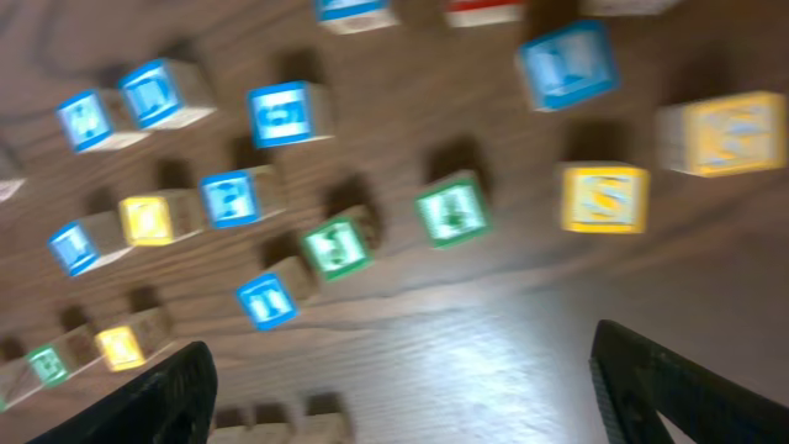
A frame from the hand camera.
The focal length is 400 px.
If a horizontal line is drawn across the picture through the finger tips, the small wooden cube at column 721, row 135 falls above it.
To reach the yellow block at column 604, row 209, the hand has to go right.
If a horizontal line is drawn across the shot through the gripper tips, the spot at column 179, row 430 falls below it.
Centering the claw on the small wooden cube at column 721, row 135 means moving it 138 millimeters to the right and 35 millimeters up.
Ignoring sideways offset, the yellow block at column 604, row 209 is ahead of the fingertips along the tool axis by 97 millimeters.
